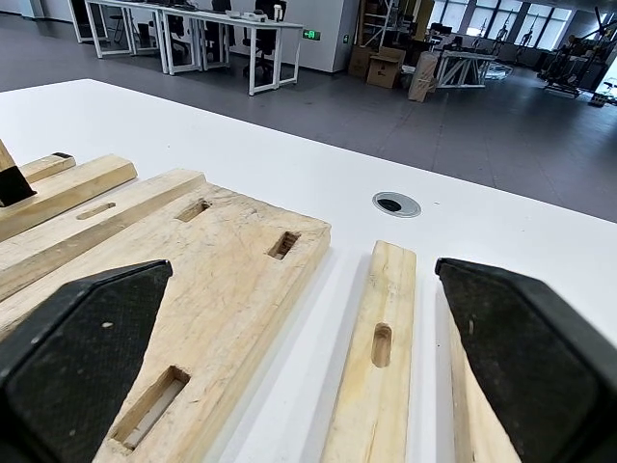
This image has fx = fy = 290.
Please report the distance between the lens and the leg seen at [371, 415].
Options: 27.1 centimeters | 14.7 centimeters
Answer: 14.7 centimeters
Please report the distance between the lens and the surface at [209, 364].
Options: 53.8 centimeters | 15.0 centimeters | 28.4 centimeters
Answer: 15.0 centimeters
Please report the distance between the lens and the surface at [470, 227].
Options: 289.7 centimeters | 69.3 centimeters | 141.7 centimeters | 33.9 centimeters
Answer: 33.9 centimeters
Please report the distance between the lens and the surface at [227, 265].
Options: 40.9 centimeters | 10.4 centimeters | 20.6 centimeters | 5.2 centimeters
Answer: 20.6 centimeters
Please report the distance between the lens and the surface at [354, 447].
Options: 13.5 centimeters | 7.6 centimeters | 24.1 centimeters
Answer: 13.5 centimeters
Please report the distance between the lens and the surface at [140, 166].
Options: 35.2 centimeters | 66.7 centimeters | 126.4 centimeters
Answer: 35.2 centimeters
